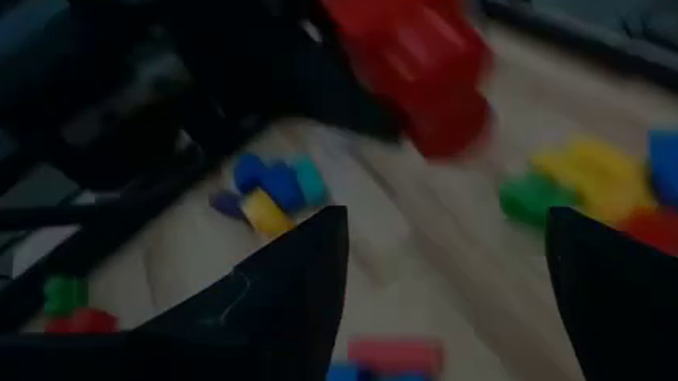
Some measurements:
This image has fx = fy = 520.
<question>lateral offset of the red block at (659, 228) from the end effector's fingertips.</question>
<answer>17.2 cm to the right.</answer>
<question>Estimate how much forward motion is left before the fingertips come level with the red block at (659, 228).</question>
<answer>22.4 cm.</answer>
